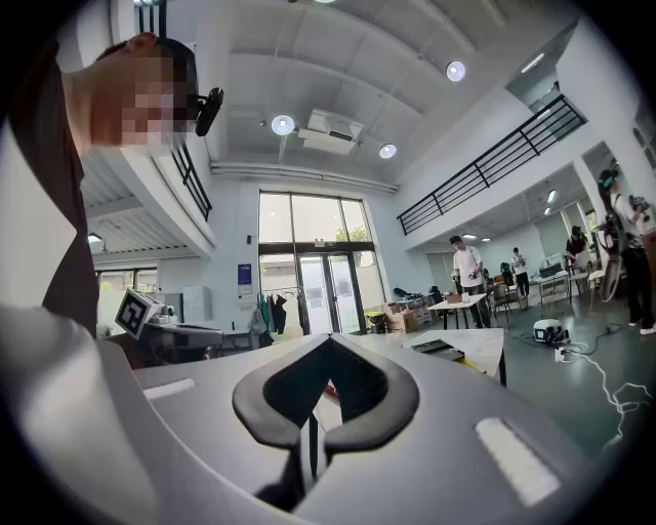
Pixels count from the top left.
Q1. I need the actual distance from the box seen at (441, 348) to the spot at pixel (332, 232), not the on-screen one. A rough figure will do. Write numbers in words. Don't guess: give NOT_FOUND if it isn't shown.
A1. four hundred thirteen centimetres

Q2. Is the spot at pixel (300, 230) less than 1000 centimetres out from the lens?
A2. yes

